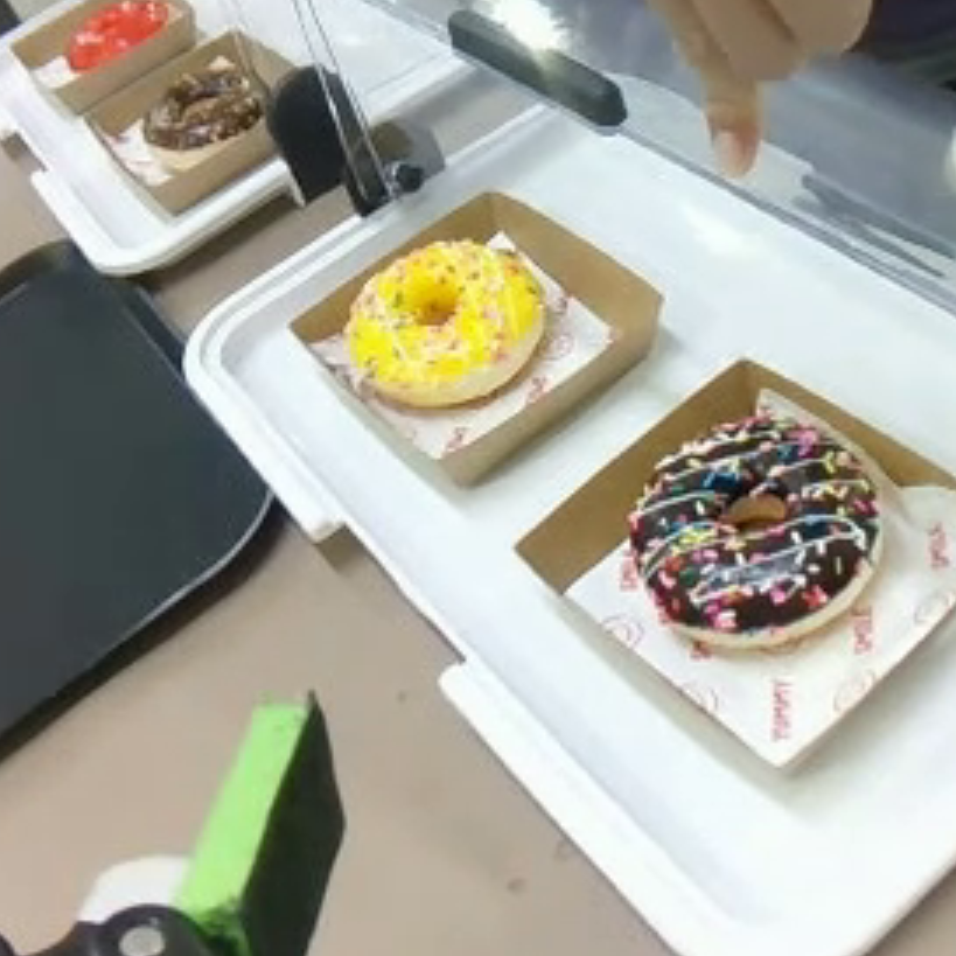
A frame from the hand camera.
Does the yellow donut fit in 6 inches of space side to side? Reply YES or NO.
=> YES.
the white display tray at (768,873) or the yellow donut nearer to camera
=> white display tray
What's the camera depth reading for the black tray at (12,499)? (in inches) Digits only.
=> 24.5
